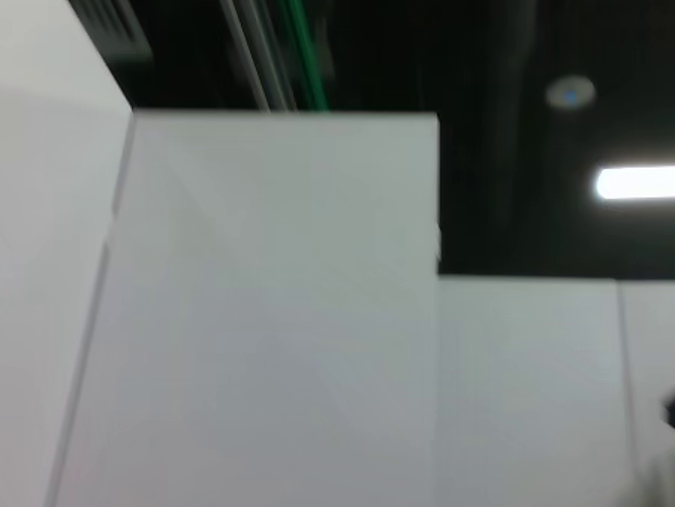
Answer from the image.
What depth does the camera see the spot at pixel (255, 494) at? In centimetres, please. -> roughly 93.9 cm
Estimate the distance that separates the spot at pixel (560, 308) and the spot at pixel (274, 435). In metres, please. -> roughly 0.814 m
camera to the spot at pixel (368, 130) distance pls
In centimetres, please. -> roughly 112.5 cm
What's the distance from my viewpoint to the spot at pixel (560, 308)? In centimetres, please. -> roughly 163.1 cm
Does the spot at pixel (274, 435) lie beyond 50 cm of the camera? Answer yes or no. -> yes
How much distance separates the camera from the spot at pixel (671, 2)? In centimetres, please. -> roughly 316.8 cm
